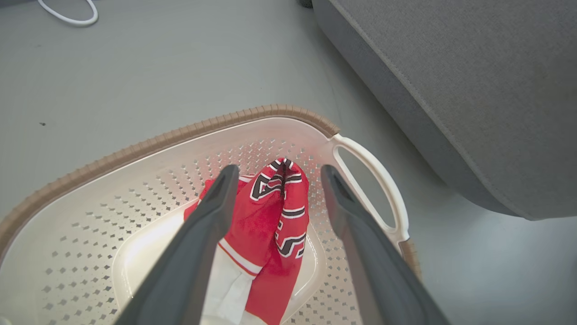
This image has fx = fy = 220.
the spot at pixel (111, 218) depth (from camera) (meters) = 0.22
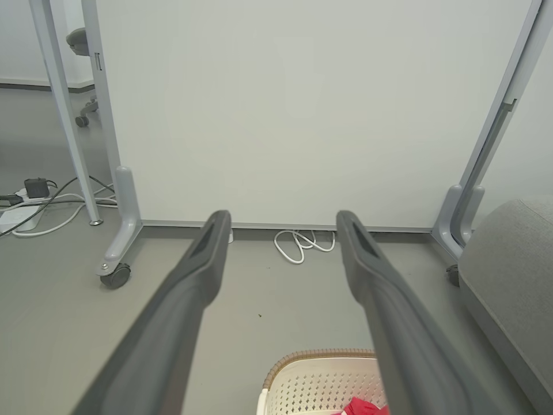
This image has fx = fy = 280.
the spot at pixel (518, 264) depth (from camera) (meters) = 0.50
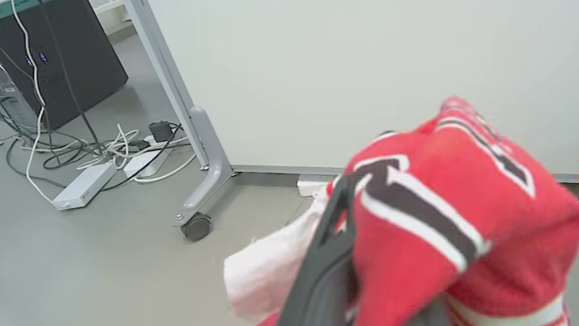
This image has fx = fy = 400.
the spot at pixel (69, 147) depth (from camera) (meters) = 1.66
